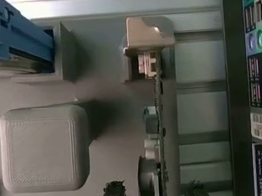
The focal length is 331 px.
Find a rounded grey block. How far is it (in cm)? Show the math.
Position in the image: (44, 147)
Edge pixels: (1, 150), (88, 146)
Span in the image = sqrt((88 - 1)^2 + (150 - 146)^2) = 87 px
Physical span: about 3.0 cm
Distance from the camera = focal length * physical span / span in the image = 331 * 3.0 / 87 = 11.4 cm
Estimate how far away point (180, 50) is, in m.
0.26
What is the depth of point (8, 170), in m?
0.11
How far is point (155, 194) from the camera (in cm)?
18.1
